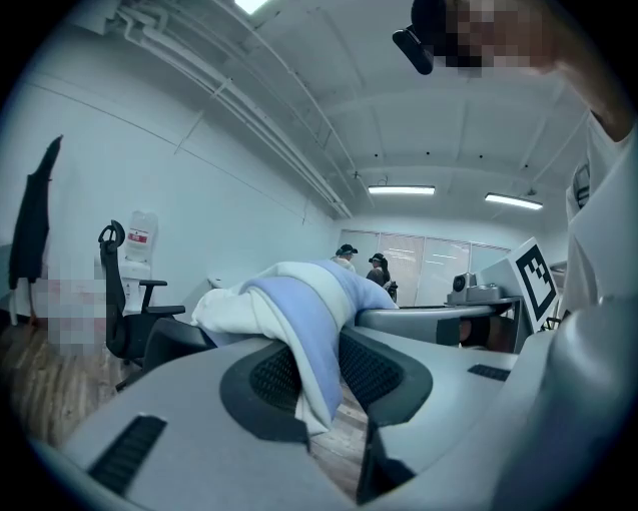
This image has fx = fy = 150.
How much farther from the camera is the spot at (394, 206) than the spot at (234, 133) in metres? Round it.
Roughly 1.8 m
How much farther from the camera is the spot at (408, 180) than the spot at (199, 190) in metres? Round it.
Roughly 1.5 m
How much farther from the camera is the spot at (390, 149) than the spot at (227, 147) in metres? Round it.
Roughly 0.9 m
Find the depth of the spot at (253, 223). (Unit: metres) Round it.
Roughly 2.1 m
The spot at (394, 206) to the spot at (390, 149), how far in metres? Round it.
Roughly 1.4 m
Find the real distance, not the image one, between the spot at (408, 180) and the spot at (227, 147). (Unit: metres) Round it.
Roughly 3.4 m
